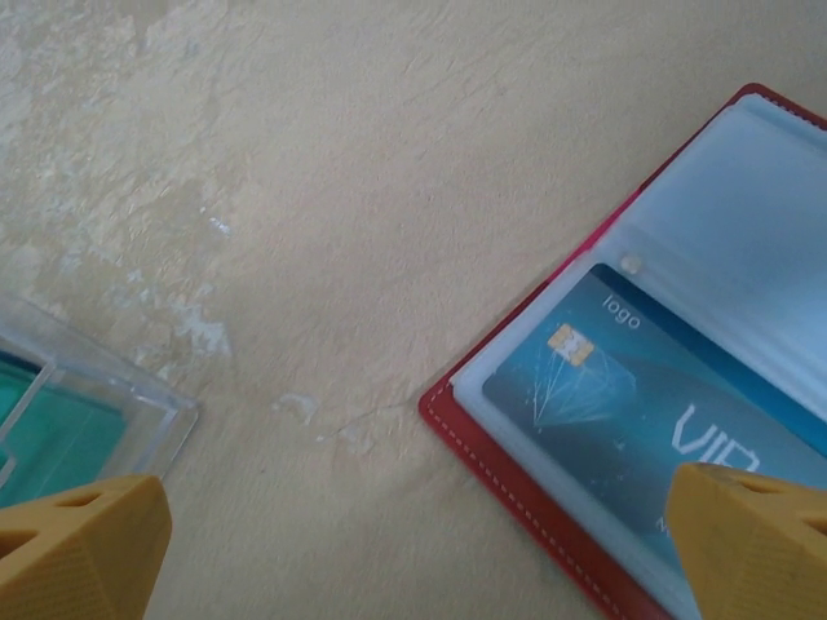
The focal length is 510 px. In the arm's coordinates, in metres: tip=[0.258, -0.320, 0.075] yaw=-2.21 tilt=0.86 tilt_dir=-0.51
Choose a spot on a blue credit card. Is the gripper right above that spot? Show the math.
Blue credit card: pixel (613, 386)
Spot straight below the gripper: (440, 499)
Error right in the image: about 0.049 m
Error up in the image: about 0.029 m
Image right, in the arm's axes = (cos(yaw), sin(yaw)) = (cos(-2.21), sin(-2.21)) = (-0.597, -0.803)
Image up, in the arm's axes = (-sin(yaw), cos(yaw)) = (0.803, -0.597)
Move = error right * image right + error up * image up = 0.049 * (-0.597, -0.803) + 0.029 * (0.803, -0.597) = (-0.006, -0.057) m
New position = tip + move = (0.258, -0.320) + (-0.006, -0.057) = (0.252, -0.377) m
Distance to move = sqrt((-0.006)^2 + (-0.057)^2) = 0.057 m
Lined up (within 0.02 m)? 0.057 >= 0.02, so no
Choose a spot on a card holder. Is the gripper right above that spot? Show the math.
Card holder: pixel (719, 238)
Spot straight below the gripper: (440, 499)
Error right in the image: about 0.087 m
Error up in the image: about 0.074 m
Image right, in the arm's axes = (cos(yaw), sin(yaw)) = (cos(-2.21), sin(-2.21)) = (-0.597, -0.803)
Image up, in the arm's axes = (-sin(yaw), cos(yaw)) = (0.803, -0.597)
Move = error right * image right + error up * image up = 0.087 * (-0.597, -0.803) + 0.074 * (0.803, -0.597) = (0.007, -0.114) m
New position = tip + move = (0.258, -0.320) + (0.007, -0.114) = (0.265, -0.434) m
Distance to move = sqrt(0.007^2 + (-0.114)^2) = 0.114 m
Lined up (within 0.02 m)? 0.114 >= 0.02, so no
